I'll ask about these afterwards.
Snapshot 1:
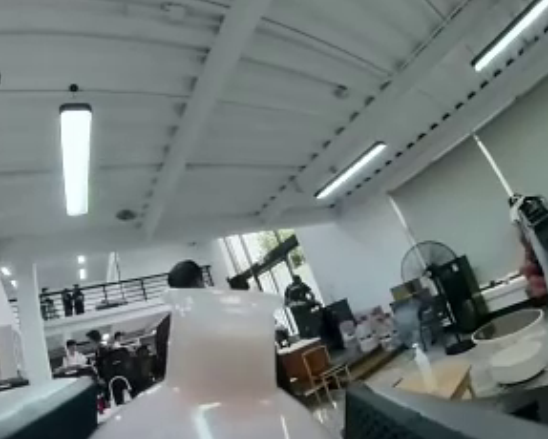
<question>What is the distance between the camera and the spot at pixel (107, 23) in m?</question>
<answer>1.28 m</answer>
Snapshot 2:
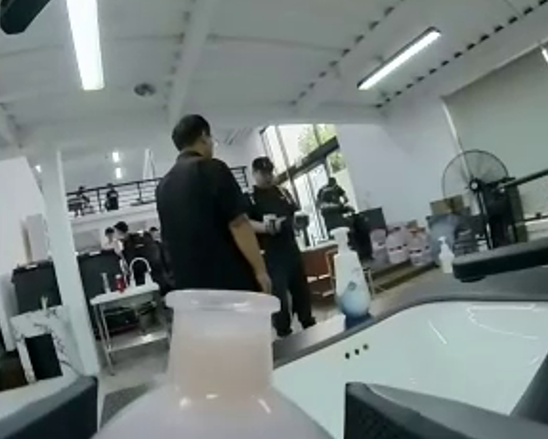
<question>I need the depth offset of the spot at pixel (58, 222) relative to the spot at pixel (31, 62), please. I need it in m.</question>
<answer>0.84 m</answer>
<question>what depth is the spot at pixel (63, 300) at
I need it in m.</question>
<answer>2.47 m</answer>
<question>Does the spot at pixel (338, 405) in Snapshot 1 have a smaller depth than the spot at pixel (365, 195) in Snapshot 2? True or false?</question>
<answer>true</answer>
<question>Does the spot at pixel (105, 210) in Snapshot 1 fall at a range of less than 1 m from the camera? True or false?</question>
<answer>false</answer>
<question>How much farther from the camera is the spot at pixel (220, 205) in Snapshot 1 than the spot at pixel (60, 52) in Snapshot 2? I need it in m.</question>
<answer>1.97 m</answer>
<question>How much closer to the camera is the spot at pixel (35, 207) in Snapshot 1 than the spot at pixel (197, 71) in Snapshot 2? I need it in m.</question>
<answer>0.61 m</answer>
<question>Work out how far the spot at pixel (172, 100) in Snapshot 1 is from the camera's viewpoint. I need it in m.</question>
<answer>1.99 m</answer>
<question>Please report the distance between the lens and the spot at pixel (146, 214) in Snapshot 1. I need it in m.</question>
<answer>3.20 m</answer>
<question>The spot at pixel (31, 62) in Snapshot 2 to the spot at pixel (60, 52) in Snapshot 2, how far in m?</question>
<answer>0.27 m</answer>
